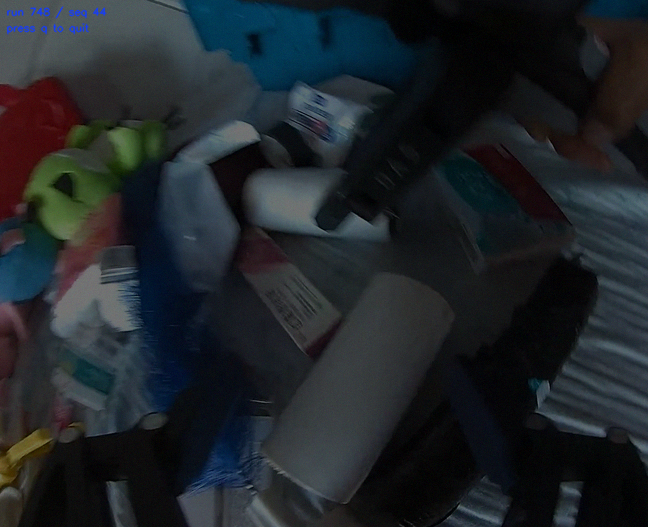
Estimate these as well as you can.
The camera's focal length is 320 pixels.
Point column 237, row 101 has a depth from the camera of 47.1cm.
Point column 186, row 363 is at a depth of 15.0cm.
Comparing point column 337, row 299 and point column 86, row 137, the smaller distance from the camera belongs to point column 337, row 299.
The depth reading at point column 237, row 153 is 24.0cm.
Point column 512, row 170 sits 19.7cm from the camera.
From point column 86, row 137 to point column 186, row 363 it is 36.1cm.
